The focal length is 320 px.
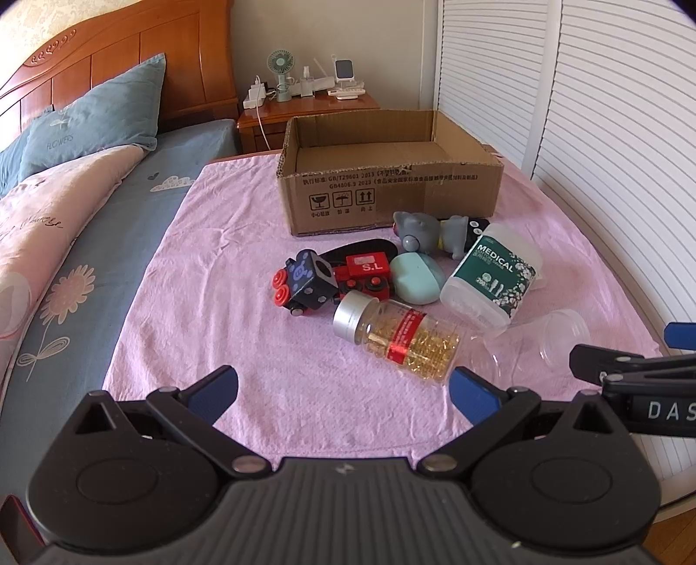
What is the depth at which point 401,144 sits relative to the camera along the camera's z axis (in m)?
0.512

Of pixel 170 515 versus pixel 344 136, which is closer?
pixel 170 515

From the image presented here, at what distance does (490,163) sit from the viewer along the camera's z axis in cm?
31.5

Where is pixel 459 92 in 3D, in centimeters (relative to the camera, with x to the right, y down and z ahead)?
(43.8, -75.5, 100.7)

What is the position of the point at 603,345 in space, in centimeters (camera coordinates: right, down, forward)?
(24.8, 5.2, 23.3)

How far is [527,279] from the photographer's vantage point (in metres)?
0.238

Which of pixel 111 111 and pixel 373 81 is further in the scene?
pixel 373 81

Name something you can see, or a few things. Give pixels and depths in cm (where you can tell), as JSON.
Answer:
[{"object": "open cardboard box", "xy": [391, 195], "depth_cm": 33.2}, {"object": "pink cloth", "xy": [217, 304], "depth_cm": 29.7}, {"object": "capsule bottle", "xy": [400, 337], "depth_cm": 21.4}, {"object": "grey toy", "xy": [417, 230], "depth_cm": 29.4}, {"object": "teal case", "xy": [417, 283], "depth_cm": 27.5}, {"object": "clear cup", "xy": [540, 343]}]

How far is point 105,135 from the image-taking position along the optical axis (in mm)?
745

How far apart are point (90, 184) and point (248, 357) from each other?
2.328 feet

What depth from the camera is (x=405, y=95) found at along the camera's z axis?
49.34 inches

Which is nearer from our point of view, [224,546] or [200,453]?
[224,546]

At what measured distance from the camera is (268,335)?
0.270m

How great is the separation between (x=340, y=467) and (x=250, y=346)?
0.218 meters

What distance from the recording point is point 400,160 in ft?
1.522

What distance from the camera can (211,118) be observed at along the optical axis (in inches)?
40.00

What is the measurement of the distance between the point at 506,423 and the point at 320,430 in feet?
0.532

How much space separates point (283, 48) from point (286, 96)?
26.1 centimetres
